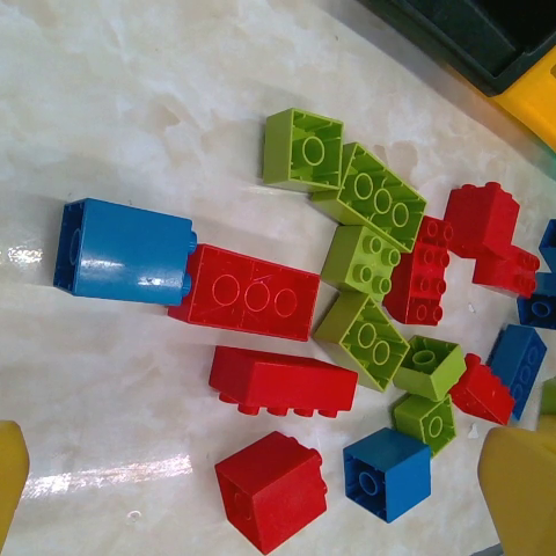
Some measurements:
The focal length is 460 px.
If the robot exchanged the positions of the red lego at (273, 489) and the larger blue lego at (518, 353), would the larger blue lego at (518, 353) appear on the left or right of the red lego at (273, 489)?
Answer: Left
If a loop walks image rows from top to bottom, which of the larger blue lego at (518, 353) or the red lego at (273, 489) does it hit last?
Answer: The red lego
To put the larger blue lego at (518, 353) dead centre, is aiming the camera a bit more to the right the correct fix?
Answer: Yes
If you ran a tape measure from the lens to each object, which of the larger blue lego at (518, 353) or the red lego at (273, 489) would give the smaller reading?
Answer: The red lego
